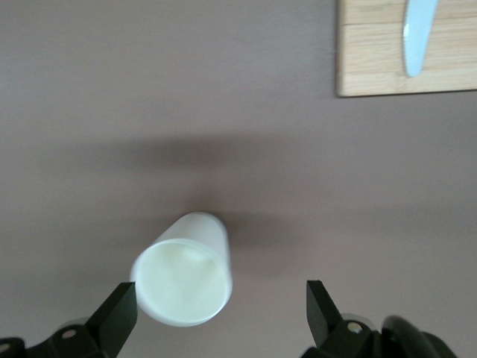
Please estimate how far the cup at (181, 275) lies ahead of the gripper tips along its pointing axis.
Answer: 8.2 centimetres
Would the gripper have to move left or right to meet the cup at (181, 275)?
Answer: Left
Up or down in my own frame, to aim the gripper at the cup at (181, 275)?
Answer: Down
